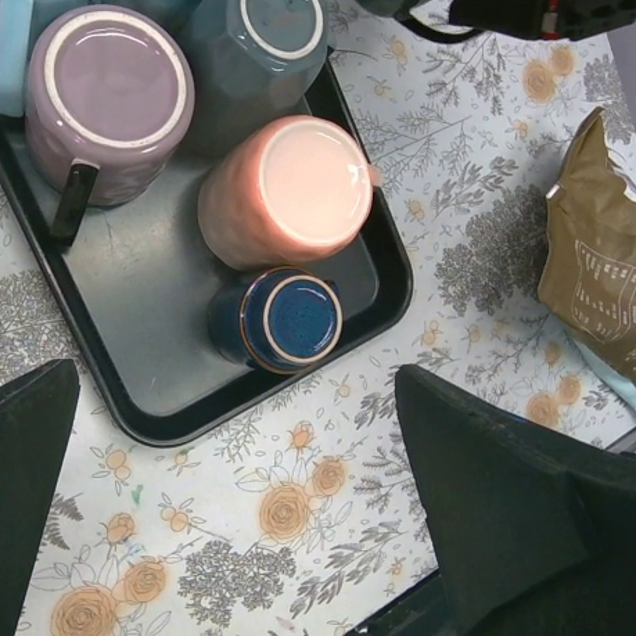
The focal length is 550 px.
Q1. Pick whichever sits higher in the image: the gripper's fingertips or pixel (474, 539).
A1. The gripper's fingertips

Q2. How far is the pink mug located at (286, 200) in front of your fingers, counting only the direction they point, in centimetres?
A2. 15.4

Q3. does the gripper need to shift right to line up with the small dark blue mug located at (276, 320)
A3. Yep

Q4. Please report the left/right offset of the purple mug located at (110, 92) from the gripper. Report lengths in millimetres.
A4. 64 left

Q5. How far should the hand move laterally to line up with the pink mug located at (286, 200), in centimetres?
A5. 2.6 right

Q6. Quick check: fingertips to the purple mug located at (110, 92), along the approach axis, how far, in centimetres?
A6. 17.3

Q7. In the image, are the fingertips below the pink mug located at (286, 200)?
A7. Yep

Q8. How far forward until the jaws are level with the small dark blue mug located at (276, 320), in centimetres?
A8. 10.8

